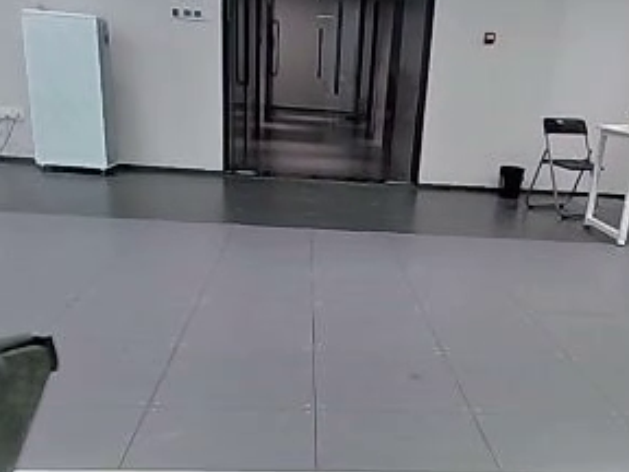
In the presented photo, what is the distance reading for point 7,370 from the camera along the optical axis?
9.4 centimetres

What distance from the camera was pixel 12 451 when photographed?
0.314ft

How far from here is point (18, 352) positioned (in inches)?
3.81

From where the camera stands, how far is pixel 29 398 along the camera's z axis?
0.099 meters

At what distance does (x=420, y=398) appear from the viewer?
5.669ft
